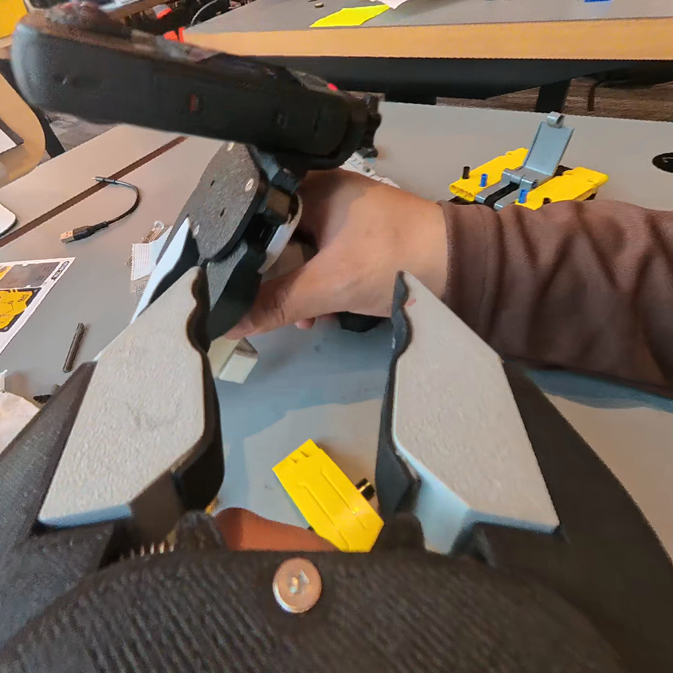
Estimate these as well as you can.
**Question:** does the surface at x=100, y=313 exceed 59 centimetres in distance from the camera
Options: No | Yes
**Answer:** No

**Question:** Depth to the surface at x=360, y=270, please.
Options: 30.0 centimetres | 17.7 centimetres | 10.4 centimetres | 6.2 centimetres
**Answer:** 17.7 centimetres

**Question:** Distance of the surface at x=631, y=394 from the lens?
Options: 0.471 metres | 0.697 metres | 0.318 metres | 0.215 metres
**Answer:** 0.215 metres

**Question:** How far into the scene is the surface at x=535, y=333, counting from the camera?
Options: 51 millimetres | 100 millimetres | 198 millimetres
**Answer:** 198 millimetres

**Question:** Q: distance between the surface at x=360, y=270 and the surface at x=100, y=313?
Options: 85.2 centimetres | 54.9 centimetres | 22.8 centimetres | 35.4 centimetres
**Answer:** 22.8 centimetres

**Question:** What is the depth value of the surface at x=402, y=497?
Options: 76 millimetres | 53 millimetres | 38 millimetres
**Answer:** 76 millimetres

